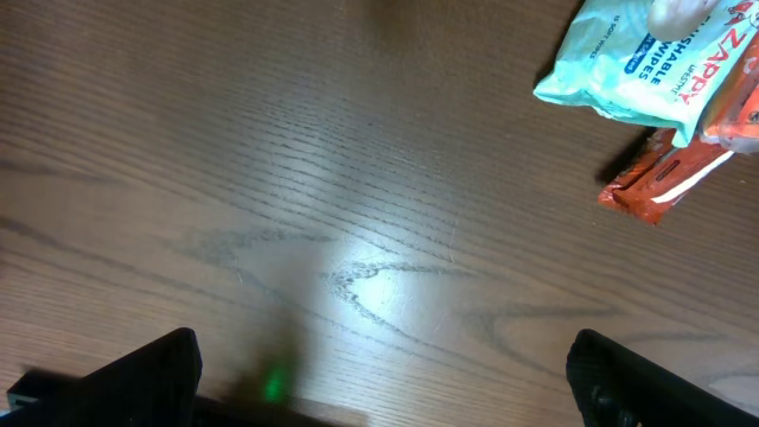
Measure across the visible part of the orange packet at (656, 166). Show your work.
Physical span ≈ 3.5 cm
Endpoints: (642, 151), (682, 196)
Apparent span = √((682 − 642)² + (196 − 151)²) = 60 px
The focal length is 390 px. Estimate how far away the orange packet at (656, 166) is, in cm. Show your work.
Distance = focal length × physical span ÷ apparent span = 390 × 3.5 ÷ 60 = 22.8 cm
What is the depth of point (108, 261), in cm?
27.9
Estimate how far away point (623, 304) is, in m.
0.282
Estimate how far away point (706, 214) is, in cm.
24.9
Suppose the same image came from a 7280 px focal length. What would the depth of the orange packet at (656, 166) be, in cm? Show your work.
Distance = focal length × physical span ÷ apparent span = 7280 × 3.5 ÷ 60 = 424.7 cm
